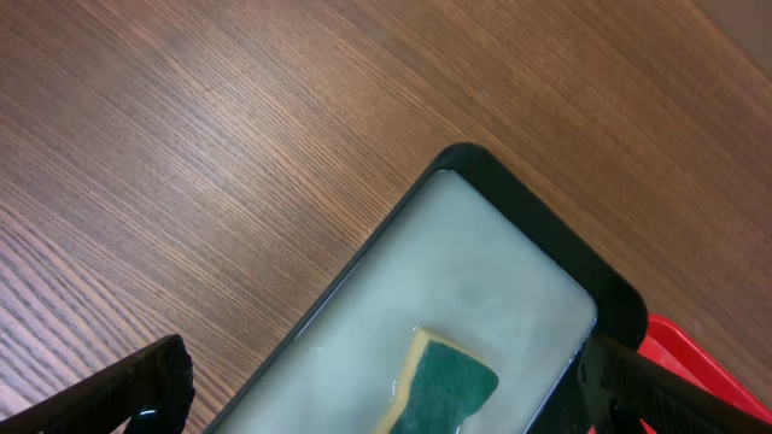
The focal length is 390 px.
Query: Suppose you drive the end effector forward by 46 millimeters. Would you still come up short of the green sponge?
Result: yes
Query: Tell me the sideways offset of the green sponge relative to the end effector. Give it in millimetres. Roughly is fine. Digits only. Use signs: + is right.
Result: 39
